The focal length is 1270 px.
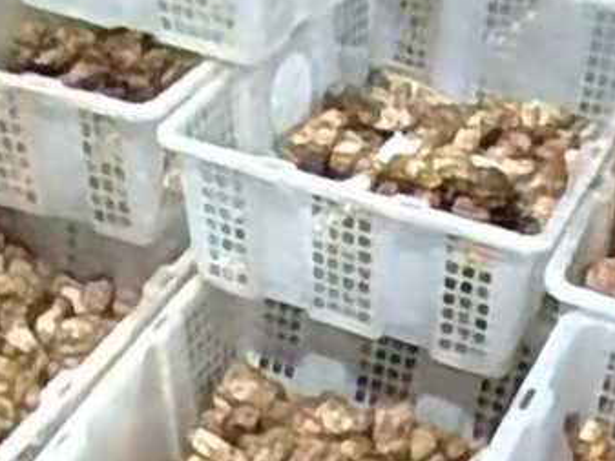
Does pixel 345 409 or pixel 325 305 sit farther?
pixel 345 409

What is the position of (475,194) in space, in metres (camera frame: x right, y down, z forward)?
(0.147, -0.032, 1.112)

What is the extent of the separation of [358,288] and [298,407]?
0.579 feet

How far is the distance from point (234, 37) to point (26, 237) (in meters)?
0.37

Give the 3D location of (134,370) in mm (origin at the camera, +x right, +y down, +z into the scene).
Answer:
(-142, 115, 1059)

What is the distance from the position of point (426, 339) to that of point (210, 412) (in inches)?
8.45

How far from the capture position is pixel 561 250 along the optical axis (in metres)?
0.93

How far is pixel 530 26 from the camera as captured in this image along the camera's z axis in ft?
4.24

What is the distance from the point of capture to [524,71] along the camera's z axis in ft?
4.44

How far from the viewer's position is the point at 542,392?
0.85 m

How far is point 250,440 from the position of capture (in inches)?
44.15

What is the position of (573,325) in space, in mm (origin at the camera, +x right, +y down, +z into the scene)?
(187, 67, 892)

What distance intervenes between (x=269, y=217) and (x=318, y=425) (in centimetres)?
22.7

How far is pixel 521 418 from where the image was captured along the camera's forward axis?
833 millimetres

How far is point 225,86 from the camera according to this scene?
107.4 centimetres

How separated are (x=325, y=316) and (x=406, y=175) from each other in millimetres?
145

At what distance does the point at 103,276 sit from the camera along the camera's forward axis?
130.8 cm

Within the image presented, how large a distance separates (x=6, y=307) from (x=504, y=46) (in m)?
0.57

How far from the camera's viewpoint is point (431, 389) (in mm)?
1177

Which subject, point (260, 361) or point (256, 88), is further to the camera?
point (260, 361)

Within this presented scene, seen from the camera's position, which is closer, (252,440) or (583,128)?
(252,440)
